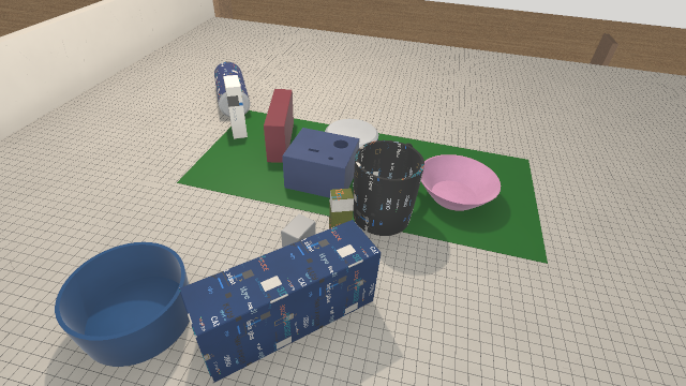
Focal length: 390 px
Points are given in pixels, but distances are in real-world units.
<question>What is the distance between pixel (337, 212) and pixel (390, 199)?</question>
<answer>roughly 6.4 cm</answer>
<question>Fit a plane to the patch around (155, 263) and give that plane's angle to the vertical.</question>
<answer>roughly 3°</answer>
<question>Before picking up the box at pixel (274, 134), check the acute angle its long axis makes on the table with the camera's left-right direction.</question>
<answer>roughly 90°</answer>
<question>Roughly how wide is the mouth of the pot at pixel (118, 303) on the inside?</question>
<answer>roughly 10.0 cm</answer>
